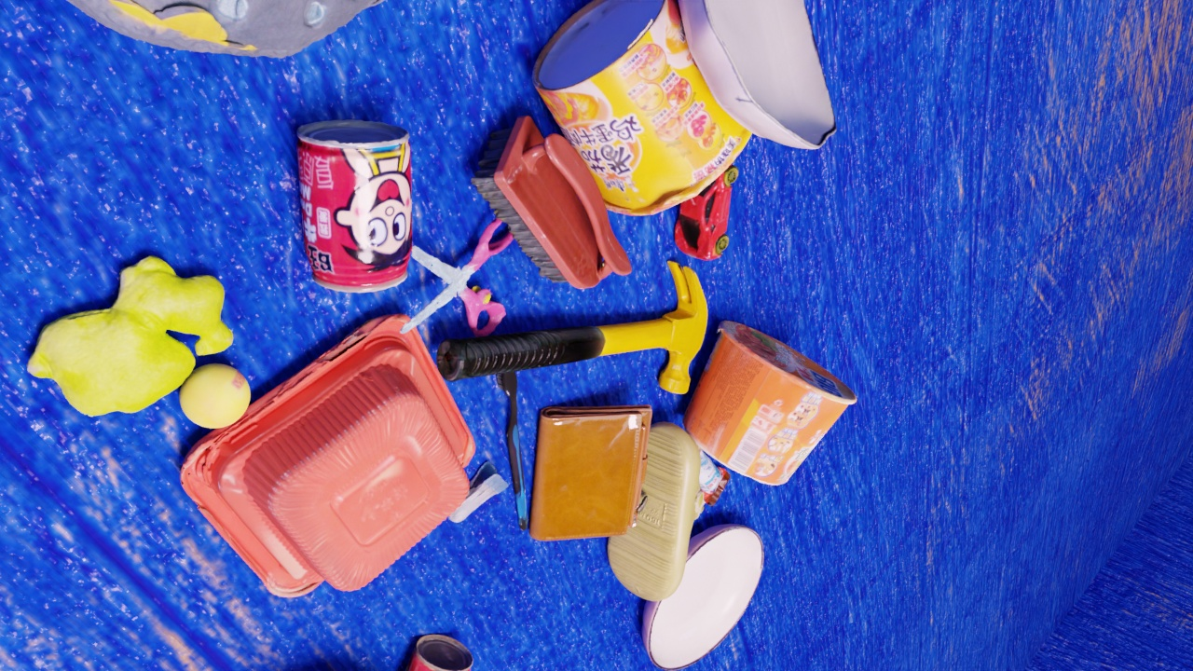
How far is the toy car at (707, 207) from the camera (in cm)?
74.7
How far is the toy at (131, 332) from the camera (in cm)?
49.3
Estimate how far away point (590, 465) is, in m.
0.764
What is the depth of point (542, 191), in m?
0.597
